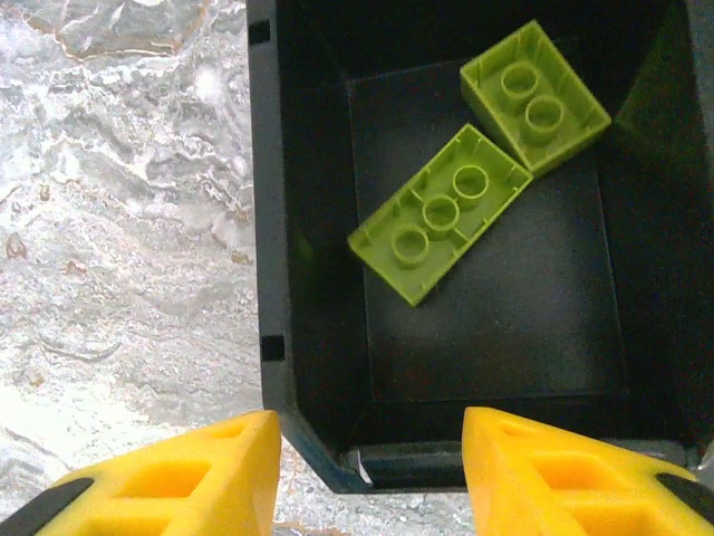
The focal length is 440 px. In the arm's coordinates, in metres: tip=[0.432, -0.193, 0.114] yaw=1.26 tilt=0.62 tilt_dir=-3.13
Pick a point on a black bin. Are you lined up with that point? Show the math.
Black bin: pixel (571, 323)
Going straight down, the gripper lands at: (417, 384)
Error right in the image ≈ 0.060 m
Error up in the image ≈ 0.025 m
Image right, in the arm's axes = (cos(yaw), sin(yaw)) = (cos(1.26), sin(1.26)) = (0.306, 0.952)
Image up, in the arm's axes = (-sin(yaw), cos(yaw)) = (-0.952, 0.306)
Move = error right * image right + error up * image up = 0.060 * (0.306, 0.952) + 0.025 * (-0.952, 0.306) = (-0.005, 0.065) m
Goal = tip + move = (0.432, -0.193) + (-0.005, 0.065) = (0.427, -0.128) m
Distance to move = sqrt((-0.005)^2 + 0.065^2) = 0.065 m
Lined up (within 0.02 m)? 0.065 >= 0.02, so no
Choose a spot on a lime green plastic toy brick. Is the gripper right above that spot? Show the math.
Lime green plastic toy brick: pixel (447, 206)
Going straight down, the gripper lands at: (417, 384)
Error right in the image ≈ 0.015 m
Error up in the image ≈ 0.068 m
Image right, in the arm's axes = (cos(yaw), sin(yaw)) = (cos(1.26), sin(1.26)) = (0.306, 0.952)
Image up, in the arm's axes = (-sin(yaw), cos(yaw)) = (-0.952, 0.306)
Move = error right * image right + error up * image up = 0.015 * (0.306, 0.952) + 0.068 * (-0.952, 0.306) = (-0.060, 0.035) m
Goal = tip + move = (0.432, -0.193) + (-0.060, 0.035) = (0.372, -0.158) m
Distance to move = sqrt((-0.060)^2 + 0.035^2) = 0.069 m
Lined up (within 0.02 m)? 0.069 >= 0.02, so no
